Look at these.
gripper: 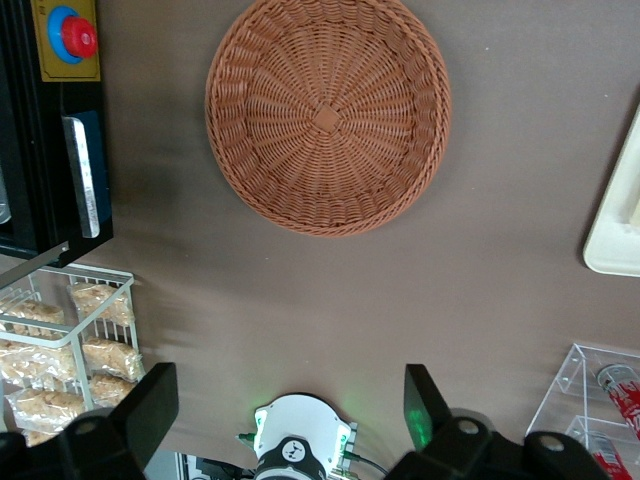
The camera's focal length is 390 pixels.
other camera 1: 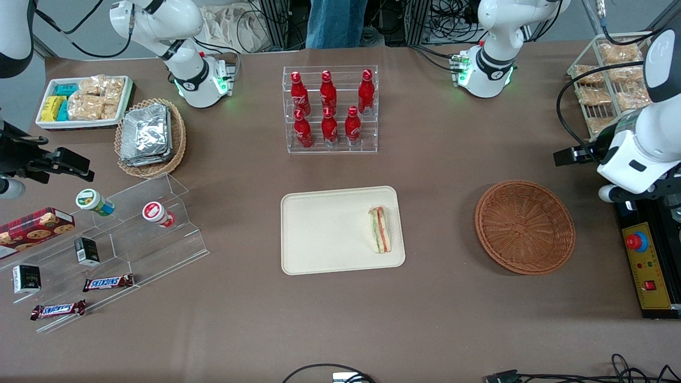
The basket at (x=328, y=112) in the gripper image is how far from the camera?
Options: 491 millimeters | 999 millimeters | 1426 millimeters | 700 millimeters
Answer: 491 millimeters
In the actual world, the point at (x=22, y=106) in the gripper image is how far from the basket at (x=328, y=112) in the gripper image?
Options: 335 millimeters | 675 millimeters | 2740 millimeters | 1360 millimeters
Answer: 335 millimeters
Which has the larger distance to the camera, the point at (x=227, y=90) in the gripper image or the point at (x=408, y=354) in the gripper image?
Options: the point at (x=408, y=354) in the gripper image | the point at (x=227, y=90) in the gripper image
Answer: the point at (x=408, y=354) in the gripper image
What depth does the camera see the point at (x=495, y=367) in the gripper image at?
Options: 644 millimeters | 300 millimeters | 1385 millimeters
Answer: 644 millimeters
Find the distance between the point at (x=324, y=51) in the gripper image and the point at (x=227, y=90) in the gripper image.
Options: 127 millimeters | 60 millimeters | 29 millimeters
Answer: 127 millimeters
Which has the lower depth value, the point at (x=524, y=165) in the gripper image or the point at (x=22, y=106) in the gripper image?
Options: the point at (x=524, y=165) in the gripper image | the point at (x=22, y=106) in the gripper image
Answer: the point at (x=22, y=106) in the gripper image
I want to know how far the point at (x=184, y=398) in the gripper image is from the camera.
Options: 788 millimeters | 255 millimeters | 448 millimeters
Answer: 788 millimeters
